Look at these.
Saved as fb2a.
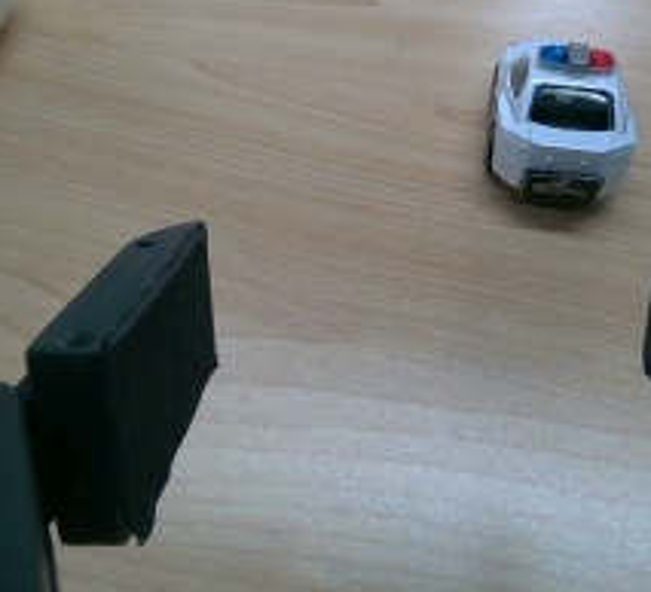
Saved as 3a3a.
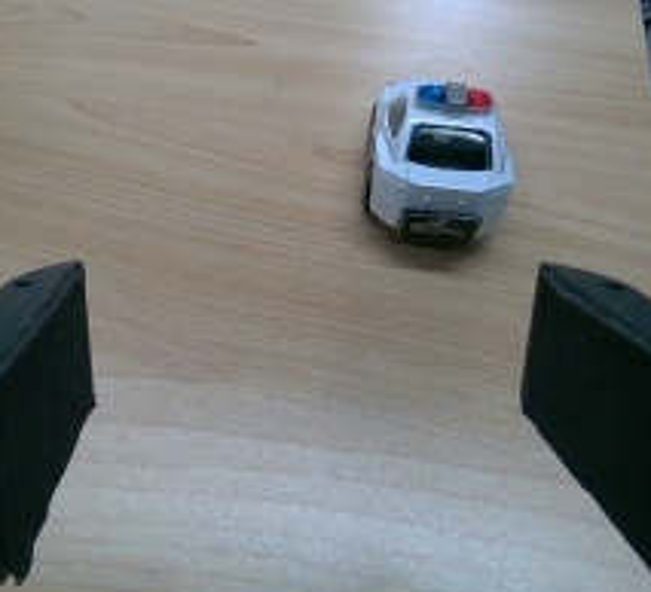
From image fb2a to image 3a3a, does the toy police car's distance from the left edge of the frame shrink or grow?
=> Shrink.
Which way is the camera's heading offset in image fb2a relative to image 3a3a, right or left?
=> Left.
